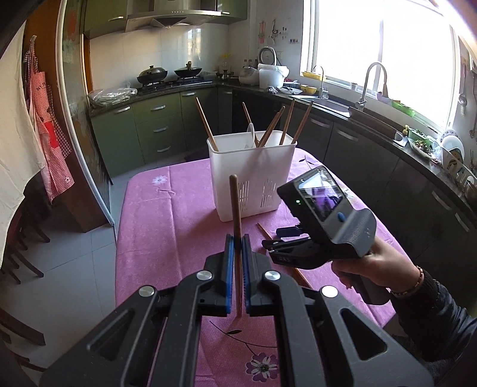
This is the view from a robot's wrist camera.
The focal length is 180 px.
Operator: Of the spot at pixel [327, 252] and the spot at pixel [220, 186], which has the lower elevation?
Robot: The spot at pixel [220, 186]
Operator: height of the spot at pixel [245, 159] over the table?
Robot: Approx. 140 millimeters
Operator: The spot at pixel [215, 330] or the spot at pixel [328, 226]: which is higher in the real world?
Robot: The spot at pixel [328, 226]
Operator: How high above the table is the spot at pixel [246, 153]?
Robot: Approx. 150 millimeters
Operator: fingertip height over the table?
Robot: Approx. 169 millimeters
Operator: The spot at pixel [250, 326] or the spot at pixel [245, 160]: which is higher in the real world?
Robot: The spot at pixel [245, 160]
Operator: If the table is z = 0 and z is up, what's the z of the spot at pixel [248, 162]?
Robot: Approx. 132 millimeters
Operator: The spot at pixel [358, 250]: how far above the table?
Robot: Approx. 141 millimeters
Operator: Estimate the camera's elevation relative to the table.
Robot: Approx. 282 millimeters
